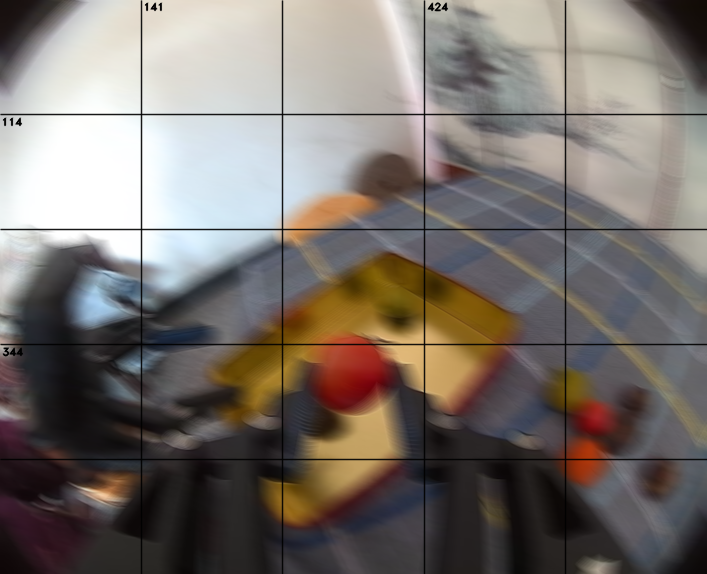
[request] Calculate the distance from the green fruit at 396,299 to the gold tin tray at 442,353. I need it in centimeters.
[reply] 7.3
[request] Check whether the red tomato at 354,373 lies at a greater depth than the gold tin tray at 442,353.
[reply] no
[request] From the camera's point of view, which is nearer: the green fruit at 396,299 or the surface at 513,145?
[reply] green fruit at 396,299
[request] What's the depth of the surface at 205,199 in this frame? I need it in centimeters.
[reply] 135.6
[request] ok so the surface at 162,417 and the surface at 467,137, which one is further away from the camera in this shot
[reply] surface at 467,137
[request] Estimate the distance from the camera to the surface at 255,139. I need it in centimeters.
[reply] 126.3
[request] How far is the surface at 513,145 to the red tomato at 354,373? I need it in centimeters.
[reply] 140.1
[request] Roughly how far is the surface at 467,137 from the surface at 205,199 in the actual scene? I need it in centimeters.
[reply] 154.8
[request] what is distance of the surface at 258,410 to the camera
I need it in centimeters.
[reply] 25.2
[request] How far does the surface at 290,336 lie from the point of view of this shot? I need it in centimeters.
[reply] 28.9
